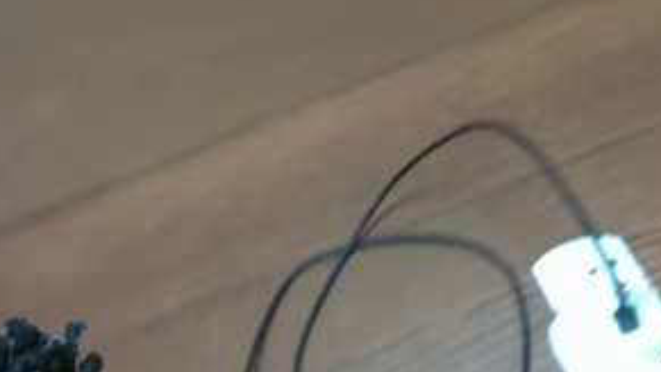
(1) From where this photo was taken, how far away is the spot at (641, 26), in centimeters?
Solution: The spot at (641, 26) sits 63.5cm from the camera.
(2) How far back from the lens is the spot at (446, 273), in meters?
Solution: Along the camera's viewing axis, the spot at (446, 273) is 0.567m out.
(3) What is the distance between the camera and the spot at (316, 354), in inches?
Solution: The distance between the lens and the spot at (316, 354) is 22.3in.
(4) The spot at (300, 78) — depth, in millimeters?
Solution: The depth of the spot at (300, 78) is 690mm.
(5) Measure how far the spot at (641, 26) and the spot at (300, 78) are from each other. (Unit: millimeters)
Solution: Taking depth into account, the spot at (641, 26) and the spot at (300, 78) are 319mm apart.
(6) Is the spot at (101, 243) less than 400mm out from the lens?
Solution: no
